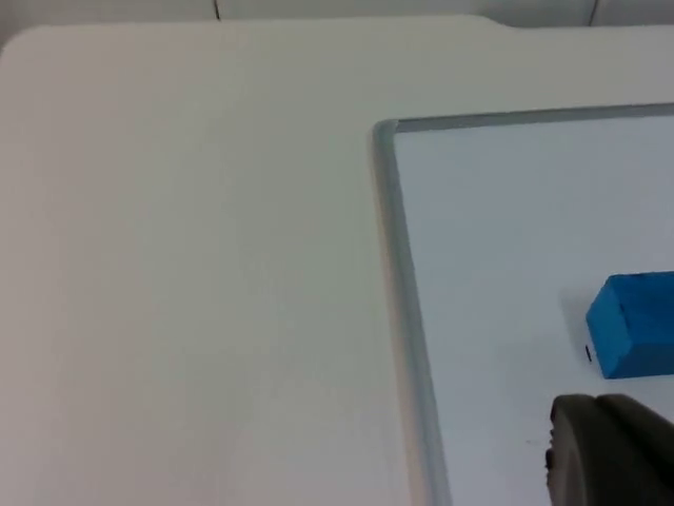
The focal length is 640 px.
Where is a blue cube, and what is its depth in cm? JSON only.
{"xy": [634, 337], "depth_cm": 37.3}
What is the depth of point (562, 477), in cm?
11.1
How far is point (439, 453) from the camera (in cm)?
38.7
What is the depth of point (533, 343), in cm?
43.1
